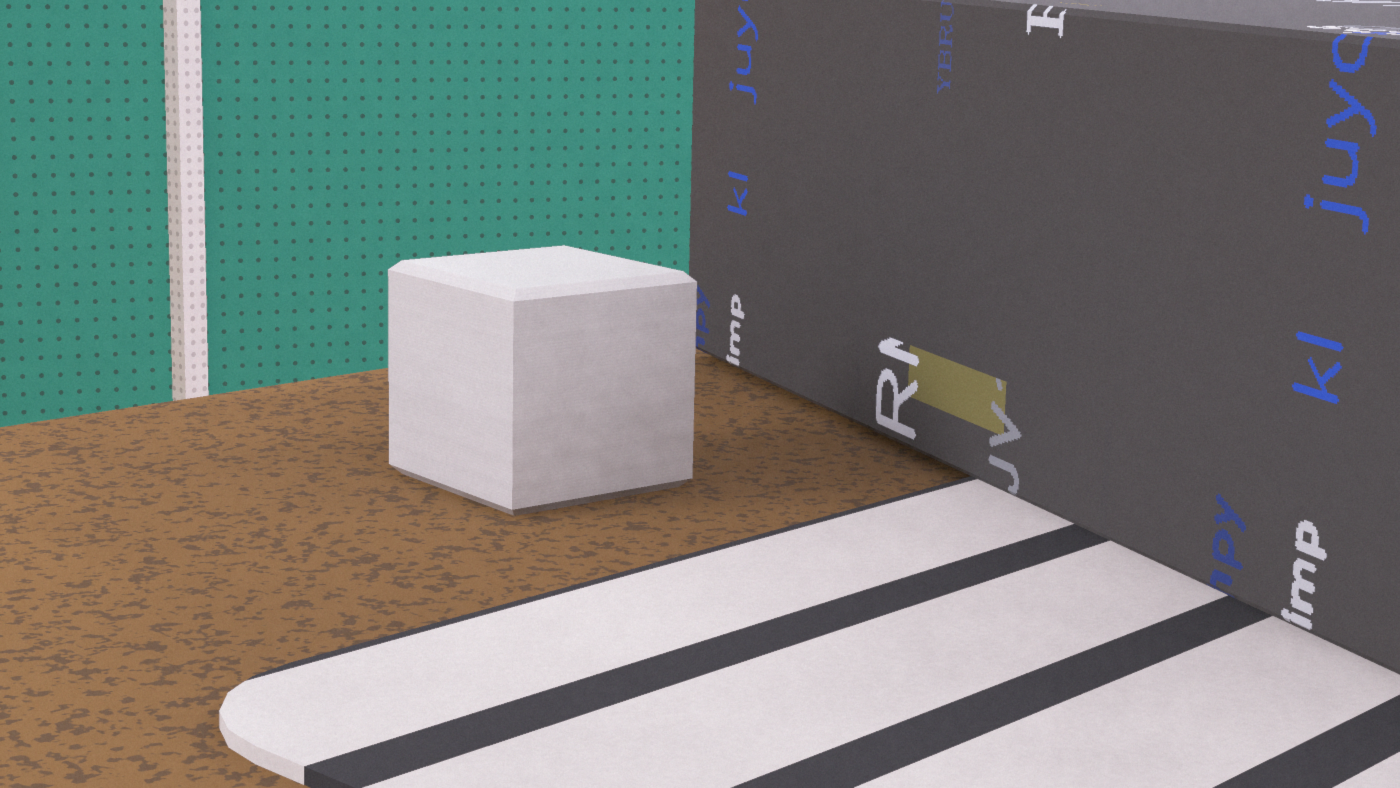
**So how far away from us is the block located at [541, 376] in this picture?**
roughly 28.7 centimetres

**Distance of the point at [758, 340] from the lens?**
roughly 36.5 centimetres

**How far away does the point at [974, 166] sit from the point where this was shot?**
roughly 30.0 centimetres

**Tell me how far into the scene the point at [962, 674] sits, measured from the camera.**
roughly 22.9 centimetres

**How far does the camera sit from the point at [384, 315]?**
roughly 322.7 centimetres

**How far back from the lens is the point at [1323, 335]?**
roughly 23.8 centimetres

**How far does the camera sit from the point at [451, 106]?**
roughly 320.1 centimetres

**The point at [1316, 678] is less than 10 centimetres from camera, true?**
no

